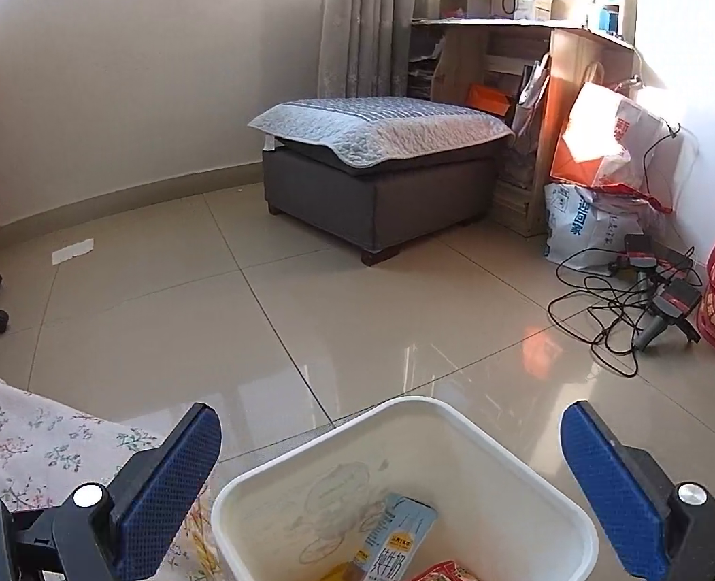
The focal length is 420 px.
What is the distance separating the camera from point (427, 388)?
743 millimetres

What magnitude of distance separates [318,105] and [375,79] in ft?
1.66

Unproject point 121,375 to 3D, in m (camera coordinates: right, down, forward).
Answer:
(-0.489, 0.173, 0.755)

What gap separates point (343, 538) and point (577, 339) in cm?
69.3

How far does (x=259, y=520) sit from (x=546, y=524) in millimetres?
234

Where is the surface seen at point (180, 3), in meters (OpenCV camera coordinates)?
(-0.724, -1.117, 1.261)

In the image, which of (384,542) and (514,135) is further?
(514,135)

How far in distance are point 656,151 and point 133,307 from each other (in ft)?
5.00

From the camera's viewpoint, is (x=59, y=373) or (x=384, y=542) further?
(x=59, y=373)

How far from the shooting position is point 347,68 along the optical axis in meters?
1.46

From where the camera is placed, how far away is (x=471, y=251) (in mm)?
1202

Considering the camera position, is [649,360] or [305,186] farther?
[305,186]

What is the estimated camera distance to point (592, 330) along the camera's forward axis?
0.87 metres

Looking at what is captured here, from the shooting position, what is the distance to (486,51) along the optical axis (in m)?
1.54

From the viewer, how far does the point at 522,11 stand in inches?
50.99

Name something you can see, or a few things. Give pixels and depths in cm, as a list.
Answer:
- pale blue milk carton (402, 541): 37.6 cm
- white square plastic bin (564, 518): 25.6 cm
- glossy beige floor tiles (394, 310): 95.1 cm

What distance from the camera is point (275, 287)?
1039 mm

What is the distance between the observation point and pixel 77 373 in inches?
29.59
